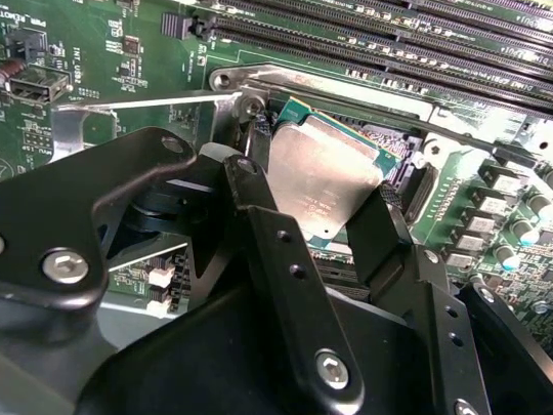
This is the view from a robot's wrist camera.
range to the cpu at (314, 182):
147mm
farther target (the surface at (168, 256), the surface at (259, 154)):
The surface at (168, 256)
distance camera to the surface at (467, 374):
77mm
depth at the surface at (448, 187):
165mm
